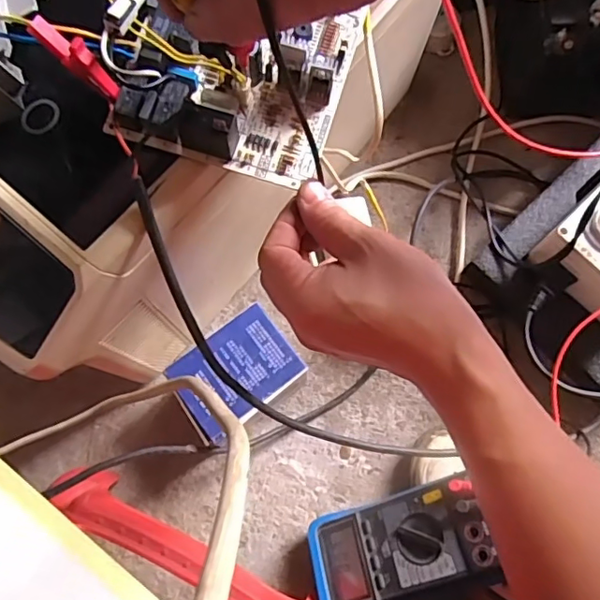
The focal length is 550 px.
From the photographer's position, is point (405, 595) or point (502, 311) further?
point (502, 311)

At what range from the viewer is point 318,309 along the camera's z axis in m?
0.275

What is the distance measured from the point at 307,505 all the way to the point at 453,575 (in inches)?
6.48

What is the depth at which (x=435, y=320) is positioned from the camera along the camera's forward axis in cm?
26.7

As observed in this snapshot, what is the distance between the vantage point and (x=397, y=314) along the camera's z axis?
268mm

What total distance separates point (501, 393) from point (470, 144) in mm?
463

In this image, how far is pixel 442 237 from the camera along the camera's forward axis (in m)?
0.634

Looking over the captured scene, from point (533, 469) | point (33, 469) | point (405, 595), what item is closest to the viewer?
point (533, 469)

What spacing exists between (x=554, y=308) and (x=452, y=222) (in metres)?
0.149

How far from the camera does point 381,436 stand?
22.65 inches

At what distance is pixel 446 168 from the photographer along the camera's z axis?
656 millimetres

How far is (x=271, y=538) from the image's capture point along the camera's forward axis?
55.1 cm

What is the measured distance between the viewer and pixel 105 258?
12.24 inches

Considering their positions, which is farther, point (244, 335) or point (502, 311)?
point (502, 311)

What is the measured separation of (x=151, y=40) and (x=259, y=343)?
0.923 ft

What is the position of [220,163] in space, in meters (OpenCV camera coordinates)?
(-0.046, -0.079, 0.319)

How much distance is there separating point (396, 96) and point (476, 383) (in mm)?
505

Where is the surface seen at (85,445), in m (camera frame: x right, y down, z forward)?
(-0.230, 0.156, 0.569)

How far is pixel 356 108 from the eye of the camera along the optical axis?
0.578 m

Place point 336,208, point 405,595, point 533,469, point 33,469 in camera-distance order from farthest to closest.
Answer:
point 33,469
point 405,595
point 336,208
point 533,469

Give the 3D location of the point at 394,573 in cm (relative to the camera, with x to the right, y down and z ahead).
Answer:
(8.3, 24.0, 47.2)

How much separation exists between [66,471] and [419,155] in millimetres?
530

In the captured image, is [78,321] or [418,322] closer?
[418,322]
